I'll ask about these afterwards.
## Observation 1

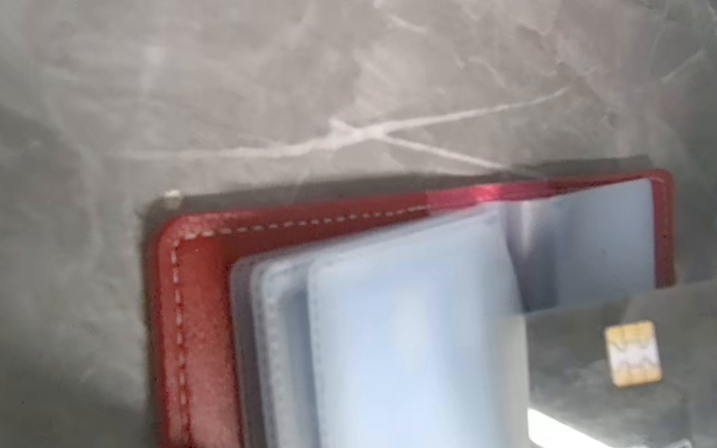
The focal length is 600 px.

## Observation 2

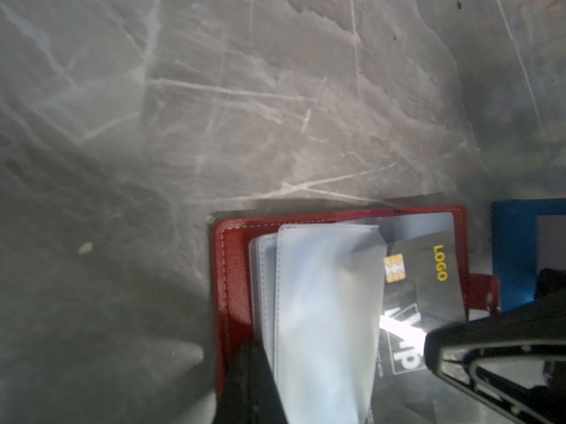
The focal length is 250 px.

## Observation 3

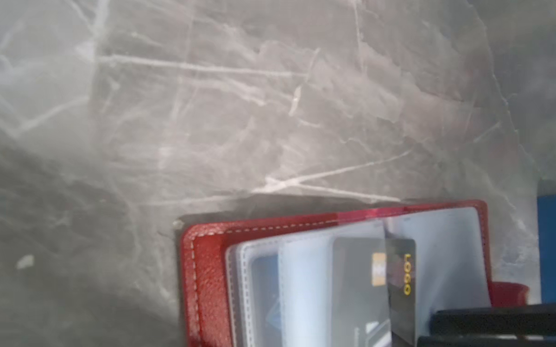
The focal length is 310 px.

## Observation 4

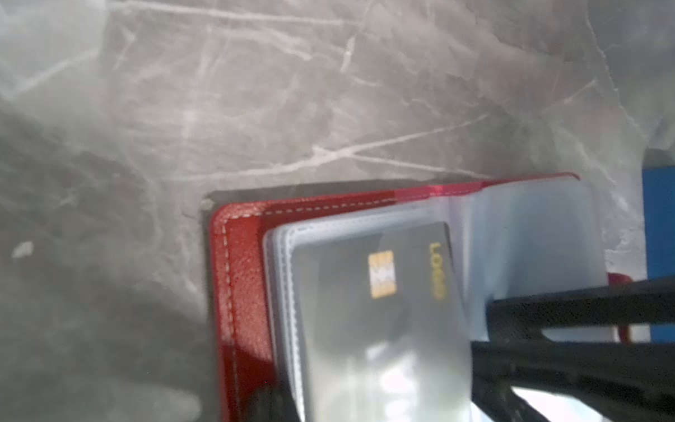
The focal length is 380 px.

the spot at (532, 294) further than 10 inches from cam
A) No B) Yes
A) No
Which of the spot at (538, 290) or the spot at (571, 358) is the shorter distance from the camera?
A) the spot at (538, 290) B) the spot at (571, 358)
B) the spot at (571, 358)
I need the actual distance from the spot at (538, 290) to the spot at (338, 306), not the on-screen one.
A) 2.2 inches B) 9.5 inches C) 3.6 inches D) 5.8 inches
C) 3.6 inches
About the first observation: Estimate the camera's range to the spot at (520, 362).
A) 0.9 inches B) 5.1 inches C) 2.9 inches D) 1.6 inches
B) 5.1 inches
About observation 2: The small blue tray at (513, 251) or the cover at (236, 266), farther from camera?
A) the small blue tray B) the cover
A) the small blue tray
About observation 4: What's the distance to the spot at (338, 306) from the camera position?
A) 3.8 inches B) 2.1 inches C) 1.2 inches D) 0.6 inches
A) 3.8 inches
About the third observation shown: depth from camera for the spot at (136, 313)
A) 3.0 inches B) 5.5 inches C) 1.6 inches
A) 3.0 inches
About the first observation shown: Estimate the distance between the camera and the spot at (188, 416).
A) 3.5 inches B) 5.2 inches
A) 3.5 inches
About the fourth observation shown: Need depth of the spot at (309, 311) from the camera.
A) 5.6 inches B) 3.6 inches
B) 3.6 inches
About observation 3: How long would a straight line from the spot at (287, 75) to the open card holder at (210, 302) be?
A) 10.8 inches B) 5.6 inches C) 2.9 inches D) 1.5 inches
C) 2.9 inches
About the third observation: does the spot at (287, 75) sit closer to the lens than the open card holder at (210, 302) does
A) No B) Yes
A) No
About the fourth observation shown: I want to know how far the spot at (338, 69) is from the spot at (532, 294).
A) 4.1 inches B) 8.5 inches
A) 4.1 inches
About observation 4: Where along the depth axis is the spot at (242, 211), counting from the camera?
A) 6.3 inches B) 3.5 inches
B) 3.5 inches
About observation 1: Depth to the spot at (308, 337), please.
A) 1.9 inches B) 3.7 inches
B) 3.7 inches
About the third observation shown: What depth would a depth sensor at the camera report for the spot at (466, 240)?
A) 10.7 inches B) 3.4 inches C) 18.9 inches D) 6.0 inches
D) 6.0 inches
